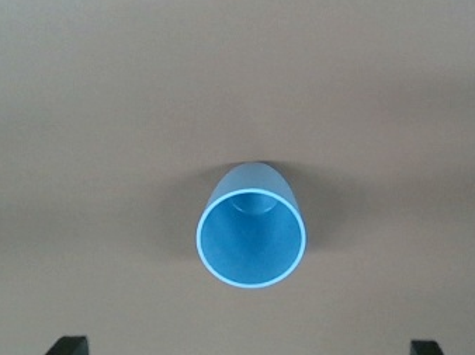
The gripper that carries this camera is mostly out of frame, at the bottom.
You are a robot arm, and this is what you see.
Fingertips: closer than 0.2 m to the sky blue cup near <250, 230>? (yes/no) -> no
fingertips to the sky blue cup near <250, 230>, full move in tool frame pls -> 0.021 m left / 0.043 m down / 0.312 m forward
